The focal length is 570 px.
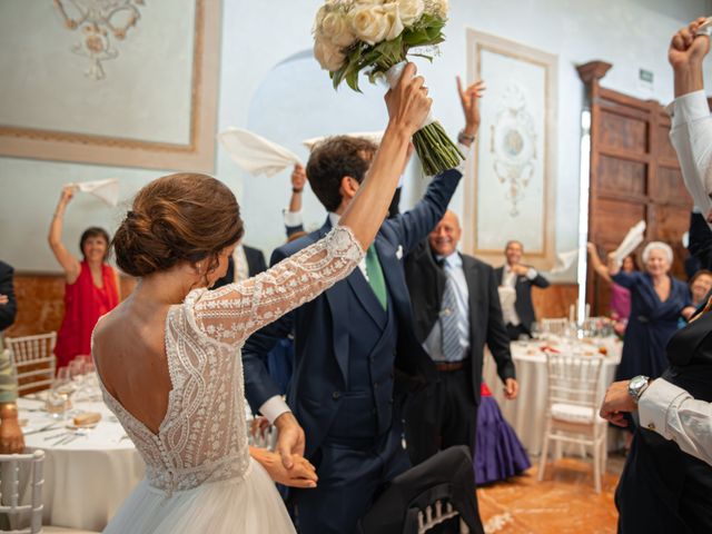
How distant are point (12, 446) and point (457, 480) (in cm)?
175

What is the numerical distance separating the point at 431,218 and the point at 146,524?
1435 millimetres

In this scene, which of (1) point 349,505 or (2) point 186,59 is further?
(2) point 186,59

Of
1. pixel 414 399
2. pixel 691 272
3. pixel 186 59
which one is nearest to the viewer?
pixel 414 399

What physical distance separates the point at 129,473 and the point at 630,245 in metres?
5.27

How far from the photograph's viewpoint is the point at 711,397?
1.22 metres

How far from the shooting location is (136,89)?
5.18m

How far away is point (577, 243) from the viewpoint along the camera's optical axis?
27.1ft

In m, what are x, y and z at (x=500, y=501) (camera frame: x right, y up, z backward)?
(0.97, -1.58, -3.85)

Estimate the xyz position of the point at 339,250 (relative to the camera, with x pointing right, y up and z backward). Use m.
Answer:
(-0.03, 0.03, -1.04)

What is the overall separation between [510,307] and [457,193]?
185cm

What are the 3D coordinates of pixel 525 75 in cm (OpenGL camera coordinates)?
(230, 261, -776)

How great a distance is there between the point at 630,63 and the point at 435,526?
917cm

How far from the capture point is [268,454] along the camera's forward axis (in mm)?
1379

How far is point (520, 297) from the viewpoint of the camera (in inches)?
258

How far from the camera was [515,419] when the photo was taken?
479 centimetres

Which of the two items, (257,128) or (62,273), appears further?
(257,128)

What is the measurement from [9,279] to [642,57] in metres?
9.15

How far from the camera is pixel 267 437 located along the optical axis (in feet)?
8.84

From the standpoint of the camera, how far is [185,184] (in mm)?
1130

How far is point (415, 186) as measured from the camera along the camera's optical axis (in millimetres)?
6930

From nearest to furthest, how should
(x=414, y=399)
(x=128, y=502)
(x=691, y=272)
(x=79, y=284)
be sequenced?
(x=128, y=502), (x=414, y=399), (x=79, y=284), (x=691, y=272)

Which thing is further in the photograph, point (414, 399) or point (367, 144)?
point (414, 399)
